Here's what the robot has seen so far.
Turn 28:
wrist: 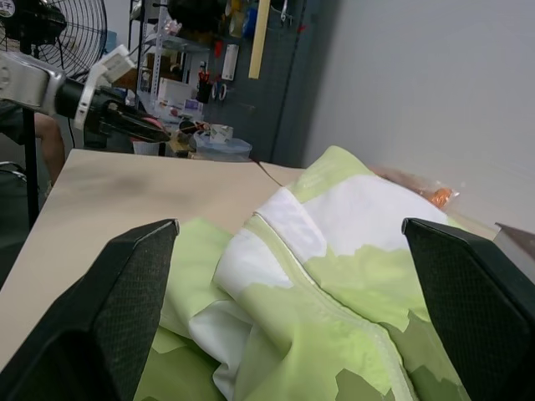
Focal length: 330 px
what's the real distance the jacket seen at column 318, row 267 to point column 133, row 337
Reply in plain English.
My estimate is 6.5 inches.
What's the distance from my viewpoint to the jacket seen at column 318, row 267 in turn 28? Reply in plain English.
8.7 inches.
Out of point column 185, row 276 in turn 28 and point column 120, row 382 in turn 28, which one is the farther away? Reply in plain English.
Point column 185, row 276 in turn 28 lies farther out.
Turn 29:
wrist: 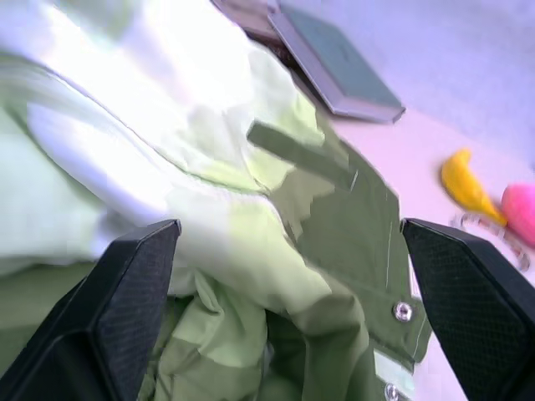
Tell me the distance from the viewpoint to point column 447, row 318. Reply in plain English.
About 3.1 inches from the camera.
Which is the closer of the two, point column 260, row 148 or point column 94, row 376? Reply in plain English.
Point column 94, row 376, by the look of it.
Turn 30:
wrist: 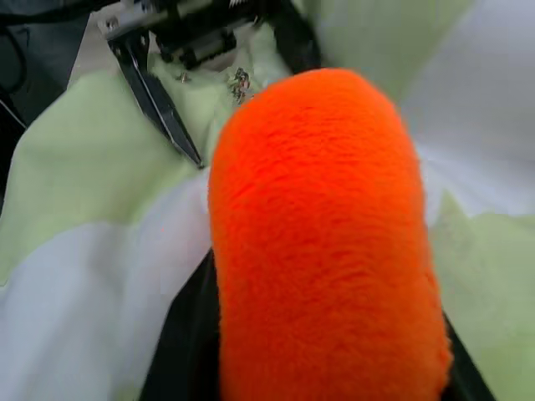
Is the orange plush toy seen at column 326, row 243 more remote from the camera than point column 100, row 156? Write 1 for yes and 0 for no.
0
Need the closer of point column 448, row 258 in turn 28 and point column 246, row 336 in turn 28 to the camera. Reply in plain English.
Point column 448, row 258 in turn 28, it seems.
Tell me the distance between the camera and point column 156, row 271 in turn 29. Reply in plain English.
Point column 156, row 271 in turn 29 sits about 3.3 inches away.
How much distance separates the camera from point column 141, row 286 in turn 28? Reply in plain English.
The depth is 2.9 inches.
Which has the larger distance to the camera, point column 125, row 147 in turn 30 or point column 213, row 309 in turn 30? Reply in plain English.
Probably point column 125, row 147 in turn 30.
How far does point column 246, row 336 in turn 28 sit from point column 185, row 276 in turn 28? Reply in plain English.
Close to 2.3 inches.
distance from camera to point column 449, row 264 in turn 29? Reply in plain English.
About 3.1 inches from the camera.
